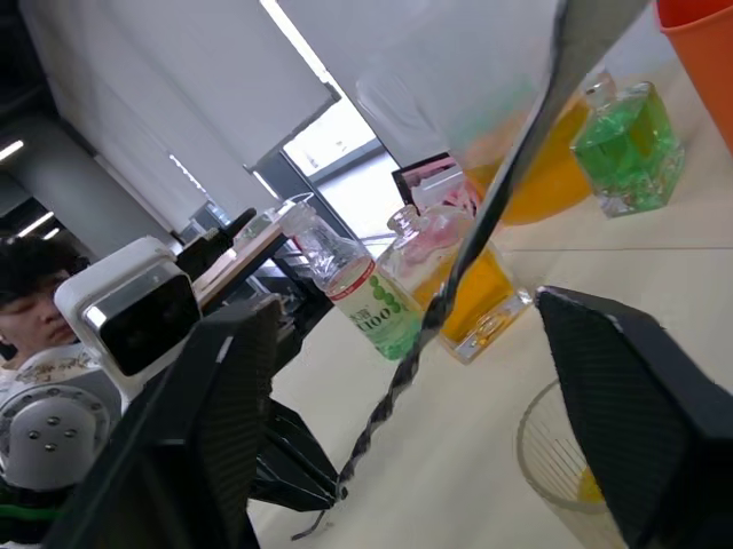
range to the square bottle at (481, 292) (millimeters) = 403
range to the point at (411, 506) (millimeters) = 322
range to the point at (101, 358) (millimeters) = 186
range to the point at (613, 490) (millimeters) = 77
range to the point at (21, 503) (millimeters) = 244
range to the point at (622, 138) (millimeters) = 393
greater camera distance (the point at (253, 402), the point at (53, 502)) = point at (53, 502)
